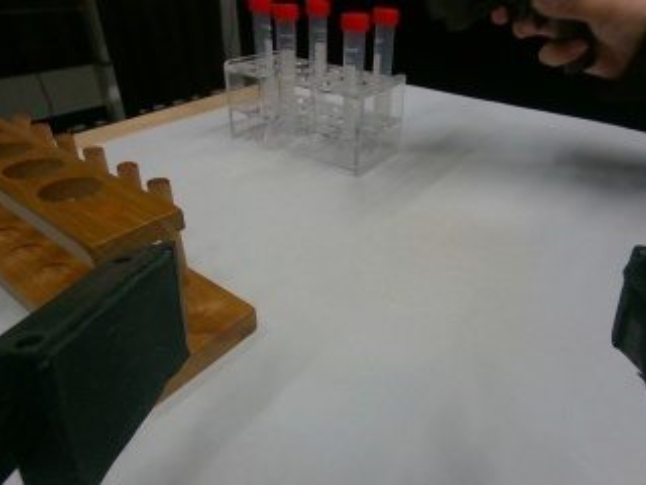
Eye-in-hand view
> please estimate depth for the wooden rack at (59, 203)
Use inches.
7
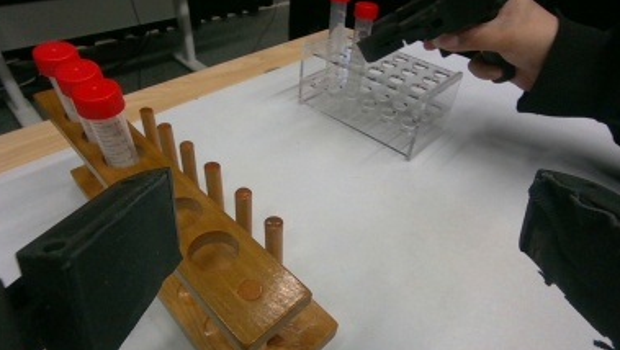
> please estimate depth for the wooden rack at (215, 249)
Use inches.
7
